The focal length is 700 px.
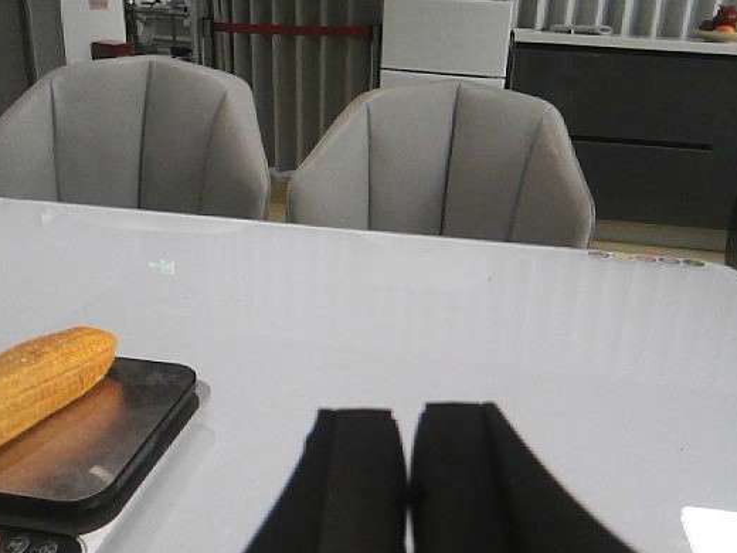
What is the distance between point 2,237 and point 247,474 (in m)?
0.549

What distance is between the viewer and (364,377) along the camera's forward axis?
21.51 inches

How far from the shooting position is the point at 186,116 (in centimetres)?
119.2

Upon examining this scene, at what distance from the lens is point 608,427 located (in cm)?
49.6

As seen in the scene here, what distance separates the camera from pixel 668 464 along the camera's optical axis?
0.459m

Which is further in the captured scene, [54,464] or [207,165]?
[207,165]

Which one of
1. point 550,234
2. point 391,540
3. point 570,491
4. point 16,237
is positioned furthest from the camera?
point 550,234

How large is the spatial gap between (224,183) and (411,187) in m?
0.307

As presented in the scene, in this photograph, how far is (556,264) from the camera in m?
0.805

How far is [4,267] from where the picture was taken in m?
0.733

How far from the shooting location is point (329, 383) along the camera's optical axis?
0.537 meters

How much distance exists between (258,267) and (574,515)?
696 millimetres

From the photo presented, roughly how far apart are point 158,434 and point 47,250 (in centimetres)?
46.4

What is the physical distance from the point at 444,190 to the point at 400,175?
0.261 feet

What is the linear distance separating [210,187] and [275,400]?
2.368 feet

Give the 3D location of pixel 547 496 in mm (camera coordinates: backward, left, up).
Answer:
(-84, -22, -27)

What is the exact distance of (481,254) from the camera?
82.8 cm

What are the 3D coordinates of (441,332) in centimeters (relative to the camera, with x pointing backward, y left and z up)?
(-62.8, -6.6, -5.1)

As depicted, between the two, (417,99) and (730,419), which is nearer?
(730,419)

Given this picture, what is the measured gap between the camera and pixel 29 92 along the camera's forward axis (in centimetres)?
118.6

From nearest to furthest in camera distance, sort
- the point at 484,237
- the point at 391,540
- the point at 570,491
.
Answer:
the point at 391,540
the point at 570,491
the point at 484,237

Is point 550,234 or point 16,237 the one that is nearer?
point 16,237

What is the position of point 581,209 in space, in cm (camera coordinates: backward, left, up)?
(-100.5, -31.0, 9.8)
